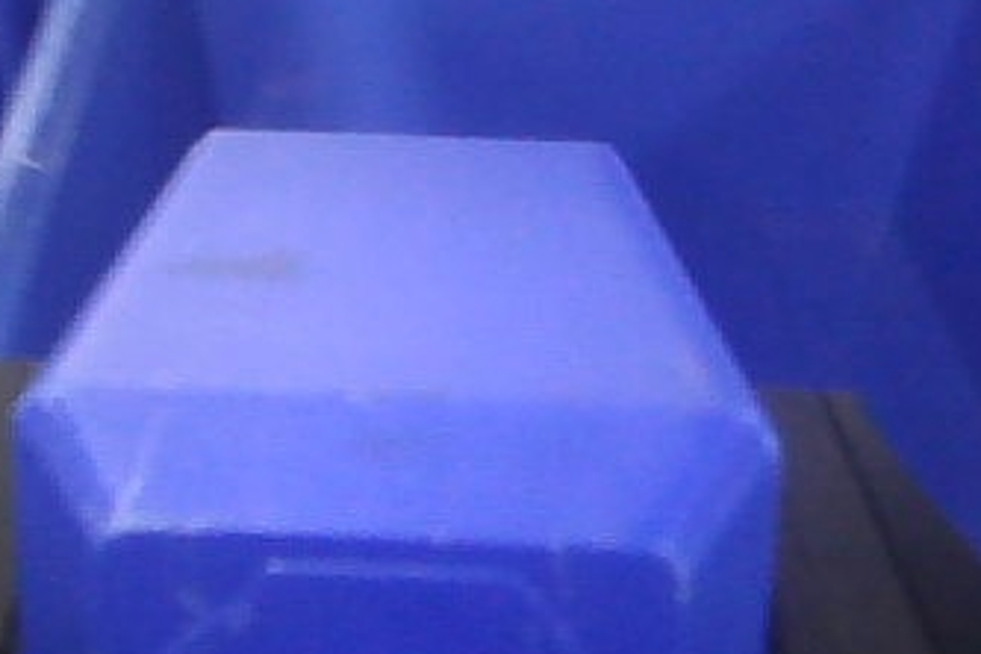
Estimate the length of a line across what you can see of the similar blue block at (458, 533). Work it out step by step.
Real size ≈ 4.0 cm
Edge pixels: (22, 533), (773, 533)
Size in the image = 773 − 22 = 751 px
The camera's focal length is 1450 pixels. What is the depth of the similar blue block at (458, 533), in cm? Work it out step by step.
Distance from the camera = focal length × real size ÷ size in the image = 1450 × 4.0 ÷ 751 = 7.7 cm
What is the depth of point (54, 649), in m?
0.078
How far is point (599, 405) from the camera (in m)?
0.079
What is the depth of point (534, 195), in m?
0.110
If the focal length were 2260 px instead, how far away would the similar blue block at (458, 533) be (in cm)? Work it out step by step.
Distance from the camera = focal length × real size ÷ size in the image = 2260 × 4.0 ÷ 751 = 12.0 cm
